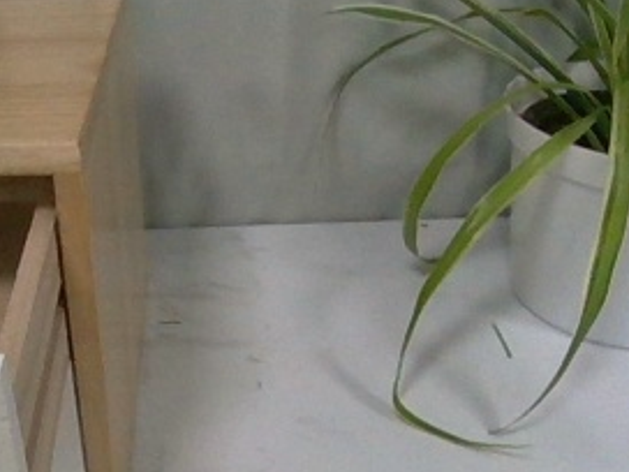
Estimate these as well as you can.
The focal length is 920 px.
* **the spot at pixel [572, 170] depth estimate (mm):** 549
* **proximity winner the spot at pixel [195, 130] vs the spot at pixel [63, 466]:** spot at pixel [63, 466]
* **the spot at pixel [297, 447] vs the spot at pixel [169, 68] nearer:** spot at pixel [297, 447]
